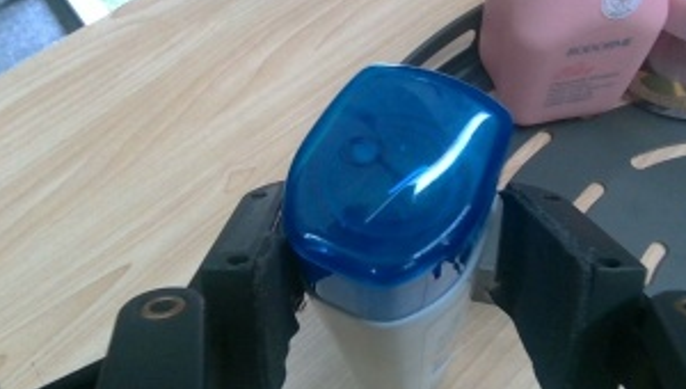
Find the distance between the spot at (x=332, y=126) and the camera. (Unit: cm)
9.7cm
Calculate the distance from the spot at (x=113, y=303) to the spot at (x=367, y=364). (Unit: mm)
164mm
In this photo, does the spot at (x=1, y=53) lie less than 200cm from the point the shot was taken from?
Yes
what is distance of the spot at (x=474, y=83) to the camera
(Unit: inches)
11.5in
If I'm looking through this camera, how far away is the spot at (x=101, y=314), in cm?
25.2cm
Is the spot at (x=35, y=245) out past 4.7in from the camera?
Yes
